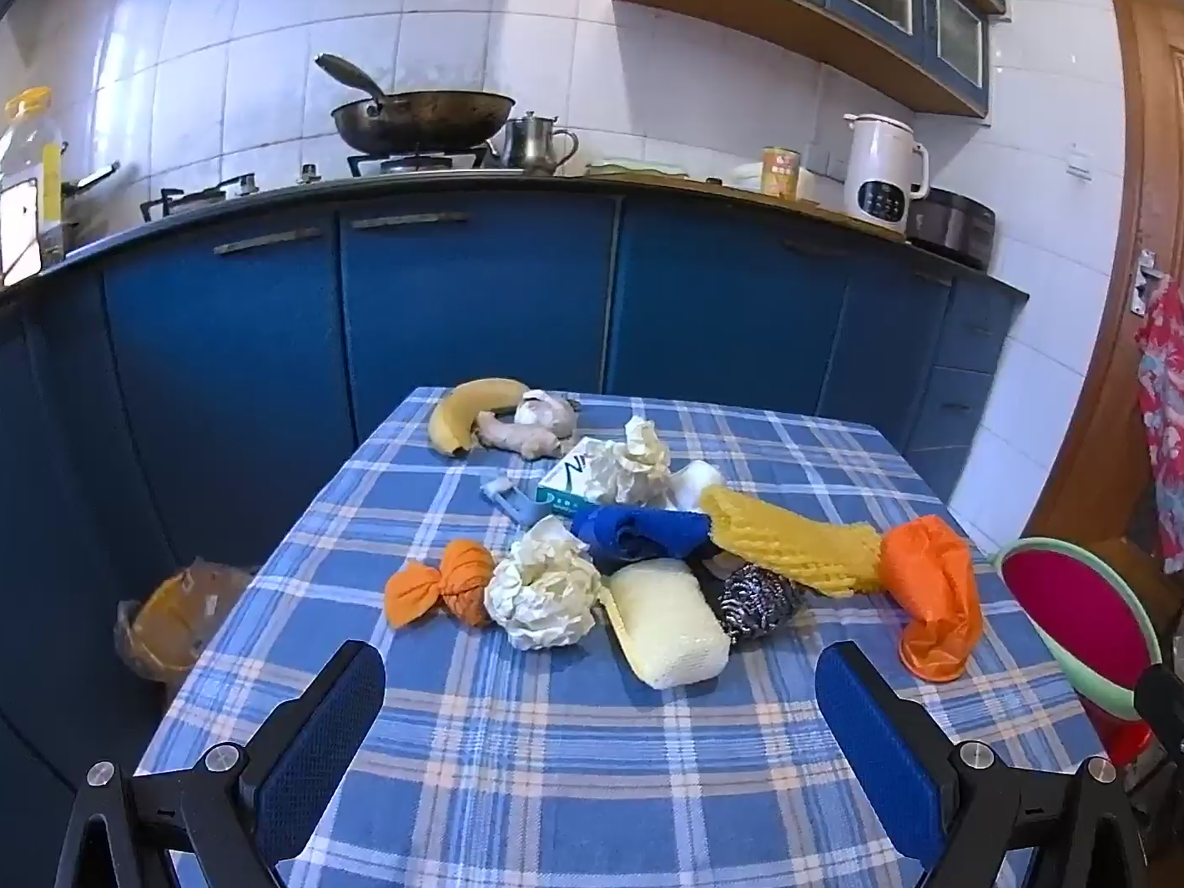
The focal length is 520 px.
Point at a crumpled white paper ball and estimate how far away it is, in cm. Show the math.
Location: (544, 583)
Opposite edges: (510, 548), (582, 637)
Span in pixels = sqrt((582 - 510)**2 + (637 - 548)**2) = 114 px
Actual span ~ 5.5 cm
Depth = focal length * actual span / span in pixels = 520 * 5.5 / 114 = 25.1 cm
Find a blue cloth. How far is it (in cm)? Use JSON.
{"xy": [638, 532], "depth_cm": 27.9}
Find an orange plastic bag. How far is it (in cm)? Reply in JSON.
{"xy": [934, 594], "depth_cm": 25.8}
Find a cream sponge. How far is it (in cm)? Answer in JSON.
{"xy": [672, 623], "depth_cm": 25.1}
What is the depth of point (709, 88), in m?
0.99
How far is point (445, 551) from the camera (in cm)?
29.3
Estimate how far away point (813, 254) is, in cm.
78.2
